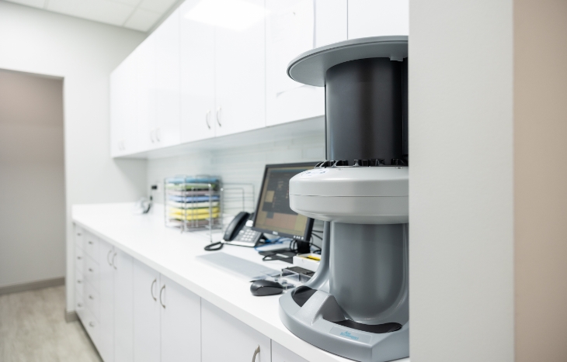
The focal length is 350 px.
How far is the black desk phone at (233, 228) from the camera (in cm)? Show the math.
Edges: (246, 211), (208, 251)
True size across the line of sight ≈ 29.9 cm
Apparent size = √((246 - 208)² + (251 - 211)²) = 55 px
Distance from the camera = focal length × true size / apparent size = 350 × 29.9 / 55 = 190.3 cm
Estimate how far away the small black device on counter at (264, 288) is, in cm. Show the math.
Edges: (250, 287), (283, 287)
True size across the line of sight ≈ 10.0 cm
Apparent size = 283 - 250 = 33 px
Distance from the camera = focal length × true size / apparent size = 350 × 10.0 / 33 = 106.1 cm
